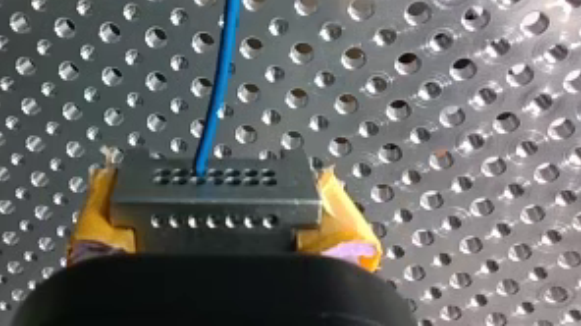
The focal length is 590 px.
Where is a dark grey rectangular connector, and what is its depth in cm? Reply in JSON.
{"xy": [234, 211], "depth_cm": 11.6}
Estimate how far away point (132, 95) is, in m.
0.263
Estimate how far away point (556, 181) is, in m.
0.238
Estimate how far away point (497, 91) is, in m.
0.227
